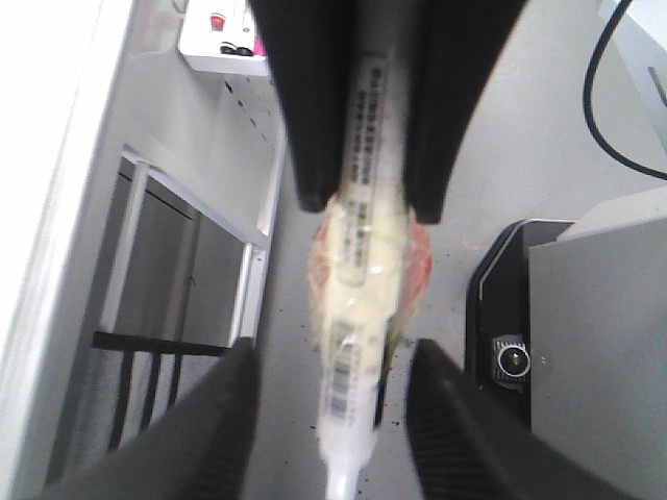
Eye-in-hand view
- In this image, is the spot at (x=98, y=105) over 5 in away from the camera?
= Yes.
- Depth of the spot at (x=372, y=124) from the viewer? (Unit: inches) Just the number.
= 3.5
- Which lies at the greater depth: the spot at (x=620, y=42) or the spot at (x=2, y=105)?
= spot at (x=620, y=42)
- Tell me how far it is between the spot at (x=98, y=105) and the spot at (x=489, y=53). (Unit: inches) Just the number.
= 10.5
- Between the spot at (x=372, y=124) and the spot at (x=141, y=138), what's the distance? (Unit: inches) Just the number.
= 13.2
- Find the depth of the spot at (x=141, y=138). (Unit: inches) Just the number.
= 15.1
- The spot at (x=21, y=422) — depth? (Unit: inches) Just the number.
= 10.0
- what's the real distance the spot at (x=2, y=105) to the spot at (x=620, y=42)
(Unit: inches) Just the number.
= 17.0
